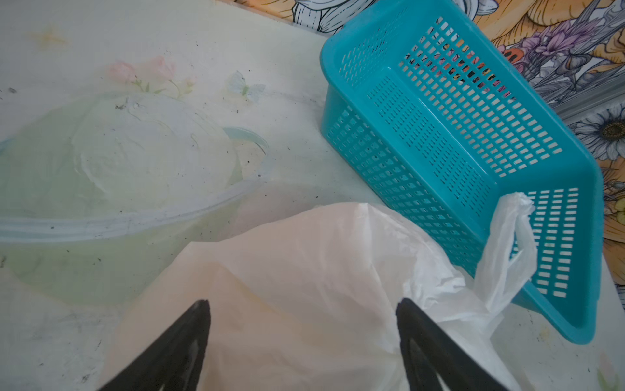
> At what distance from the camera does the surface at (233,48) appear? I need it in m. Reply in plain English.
Relative to the camera, the surface at (233,48) sits at a depth of 0.291 m.
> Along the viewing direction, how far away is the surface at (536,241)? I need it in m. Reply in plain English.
The depth of the surface at (536,241) is 0.282 m.
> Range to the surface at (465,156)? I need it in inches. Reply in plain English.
From the viewpoint of this photo, the surface at (465,156) is 14.8 in away.
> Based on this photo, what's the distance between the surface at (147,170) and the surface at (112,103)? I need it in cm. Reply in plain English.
The straight-line distance between the surface at (147,170) and the surface at (112,103) is 7.6 cm.
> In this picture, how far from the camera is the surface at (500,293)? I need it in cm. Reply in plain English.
The distance between the lens and the surface at (500,293) is 13.9 cm.
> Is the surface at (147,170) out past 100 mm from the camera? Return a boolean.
true
